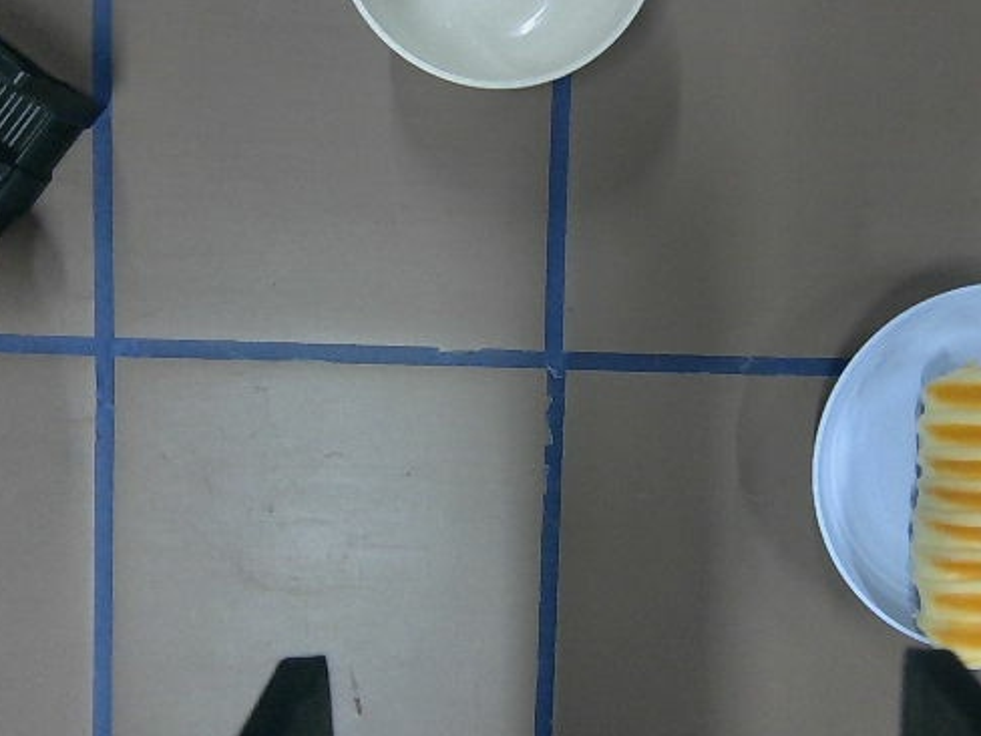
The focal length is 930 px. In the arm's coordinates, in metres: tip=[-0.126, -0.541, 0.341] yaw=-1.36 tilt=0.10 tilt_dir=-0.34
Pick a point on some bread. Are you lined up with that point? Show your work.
Bread: at (977, 545)
Spot straight below the gripper: (532, 427)
Error right in the picture ≈ 0.222 m
Error up in the picture ≈ -0.059 m
Picture right, in the arm's axes = (cos(yaw), sin(yaw)) = (cos(-1.36), sin(-1.36)) = (0.209, -0.978)
Picture up, in the arm's axes = (-sin(yaw), cos(yaw)) = (0.978, 0.209)
Move = error right × picture right + error up × picture up = 0.222 × (0.209, -0.978) + (-0.059) × (0.978, 0.209) = (-0.011, -0.229) m
New position = tip + move = (-0.126, -0.541) + (-0.011, -0.229) = (-0.137, -0.770) m
Length of the move = √((-0.011)² + (-0.229)²) = 0.229 m
Lined up (within 0.02 m)? 0.229 ≥ 0.02, so no
